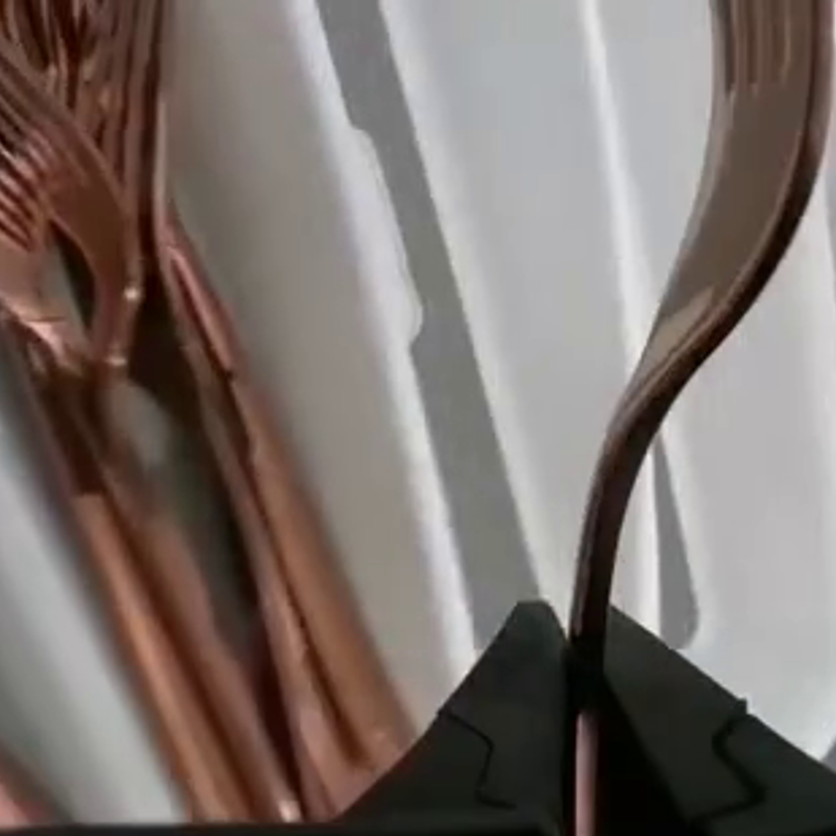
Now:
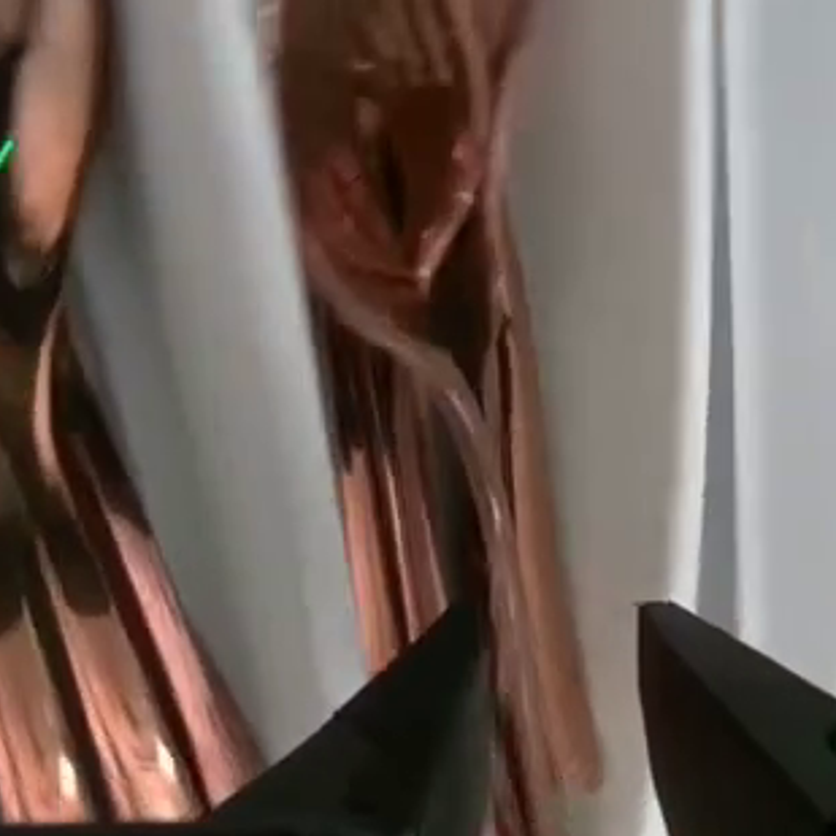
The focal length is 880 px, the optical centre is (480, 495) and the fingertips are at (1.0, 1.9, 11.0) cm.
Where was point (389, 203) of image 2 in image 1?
[69, 268]
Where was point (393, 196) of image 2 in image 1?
[72, 262]
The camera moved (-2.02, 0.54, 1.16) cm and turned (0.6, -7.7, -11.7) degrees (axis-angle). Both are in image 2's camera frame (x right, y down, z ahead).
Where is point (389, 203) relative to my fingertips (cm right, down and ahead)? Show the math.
Same point in image 1: (69, 268)
Lens distortion: small
With the camera's turn undone = (69, 268) rotated by (-0.6, 7.7, 11.7) degrees = (255, 225)
Shift in x = 255 − 389 = -134 px
Pixels from centre = 255 − 480 = -225 px
Depth = (focal length × move right − pixels from centre × move ahead) / shift = (880 × (-2.02) − (-225) × 1.16) / (-134) = (-1777.6 − (-261)) / (-134) = -1516.6 / (-134) = 11.3 cm
Right of the camera = (x − centre x) × depth / focal length = (389 − 480) × 11.3 / 880 = -1.2 cm
Down from the camera = (y − centre y) × depth / focal length = (203 − 495) × 11.3 / 880 = -3.7 cm
From the fingertips = (right, down, depth) − fingertips = (-1.2, -3.7, 11.3) − (1.0, 1.9, 11.0) = (-2.2, -5.6, 0.3) cm
Would the fingertips close on that exact spot? no
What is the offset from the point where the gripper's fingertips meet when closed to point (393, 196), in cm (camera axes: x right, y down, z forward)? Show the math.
Same point in image 1: (72, 262)
Lens distortion: small
With the camera's turn undone = (72, 262) rotated by (-0.6, 7.7, 11.7) degrees = (259, 220)
Shift in x = 259 − 393 = -134 px
Pixels from centre = 259 − 480 = -221 px
Depth = (focal length × move right − pixels from centre × move ahead) / shift = (880 × (-2.02) − (-221) × 1.16) / (-134) = (-1777.6 − (-256.36)) / (-134) = -1521.24 / (-134) = 11.4 cm
Right of the camera = (x − centre x) × depth / focal length = (393 − 480) × 11.4 / 880 = -1.1 cm
Down from the camera = (y − centre y) × depth / focal length = (196 − 495) × 11.4 / 880 = -3.9 cm
From the fingertips = (right, down, depth) − fingertips = (-1.1, -3.9, 11.4) − (1.0, 1.9, 11.0) = (-2.1, -5.8, 0.4) cm
Would the fingertips close on that exact spot? no
